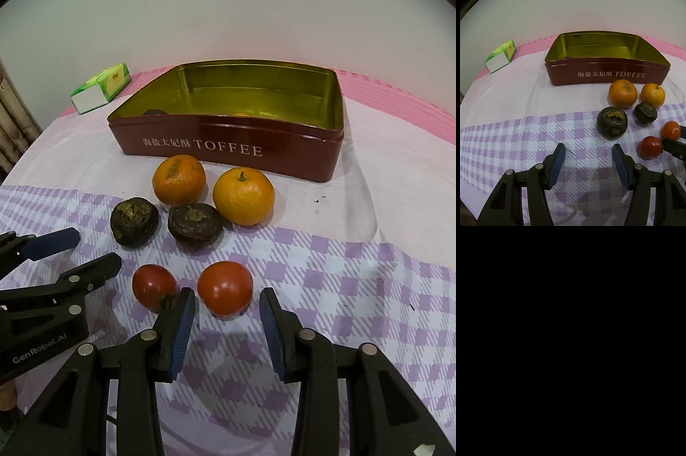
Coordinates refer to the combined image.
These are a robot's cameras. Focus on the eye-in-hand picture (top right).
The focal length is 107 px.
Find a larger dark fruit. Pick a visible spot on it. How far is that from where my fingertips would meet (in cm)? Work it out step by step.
Where the fingertips would meet: pixel (588, 145), depth ≈ 13.1 cm
Larger dark fruit: pixel (611, 122), depth ≈ 11.9 cm
Ahead = object depth - fingertip depth = 11.9 - 13.1 = -1.2 cm
Right of the fingertips ≈ 2.7 cm
Down from the fingertips ≈ -2.9 cm
Distance = sqrt(ahead^2 + right^2 + down^2) = sqrt((-1.2)^2 + 2.7^2 + (-2.9)^2) = 4.1 cm
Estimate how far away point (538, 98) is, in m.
0.17
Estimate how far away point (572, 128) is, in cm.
14.0
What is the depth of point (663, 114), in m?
0.15
